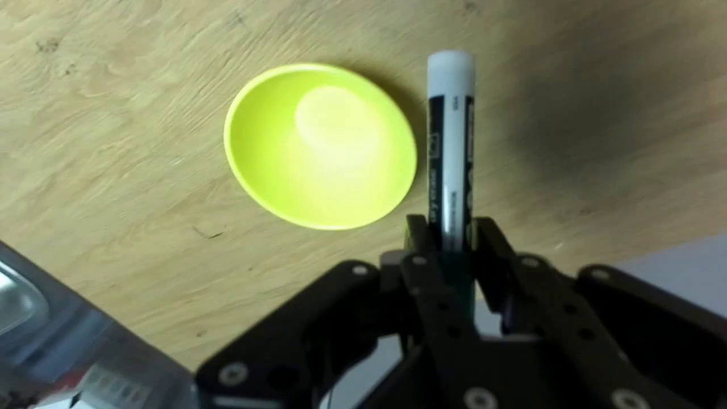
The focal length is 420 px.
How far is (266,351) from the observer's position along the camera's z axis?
88 millimetres

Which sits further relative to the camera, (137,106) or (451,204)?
(137,106)

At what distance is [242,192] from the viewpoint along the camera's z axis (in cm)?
50.1

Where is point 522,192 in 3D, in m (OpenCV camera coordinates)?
(0.173, -0.015, 0.461)

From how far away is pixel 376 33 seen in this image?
369 mm

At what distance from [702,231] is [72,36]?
690 mm

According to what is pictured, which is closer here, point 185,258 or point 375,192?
point 375,192

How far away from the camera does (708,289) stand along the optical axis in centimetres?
46.7

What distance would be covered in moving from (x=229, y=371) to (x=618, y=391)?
0.233ft

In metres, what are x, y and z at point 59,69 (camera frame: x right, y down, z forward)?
(-0.310, -0.139, 0.422)

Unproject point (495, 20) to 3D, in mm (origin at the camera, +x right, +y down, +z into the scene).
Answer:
(110, -157, 353)

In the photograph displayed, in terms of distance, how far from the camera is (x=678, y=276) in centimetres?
48.4

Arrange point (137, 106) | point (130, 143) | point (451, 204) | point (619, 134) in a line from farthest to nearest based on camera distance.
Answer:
point (130, 143) > point (137, 106) > point (619, 134) > point (451, 204)

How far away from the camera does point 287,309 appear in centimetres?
10.2

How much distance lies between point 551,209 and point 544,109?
127mm

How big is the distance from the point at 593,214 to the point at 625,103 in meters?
0.136

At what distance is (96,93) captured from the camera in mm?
435

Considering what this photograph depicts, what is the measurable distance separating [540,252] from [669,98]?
0.215 m

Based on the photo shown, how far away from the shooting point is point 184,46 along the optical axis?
1.291ft

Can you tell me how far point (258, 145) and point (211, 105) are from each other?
2.75 inches

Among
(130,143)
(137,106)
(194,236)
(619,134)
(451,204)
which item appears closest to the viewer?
(451,204)

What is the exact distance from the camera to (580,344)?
0.085m

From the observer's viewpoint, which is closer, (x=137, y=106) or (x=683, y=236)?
(x=137, y=106)
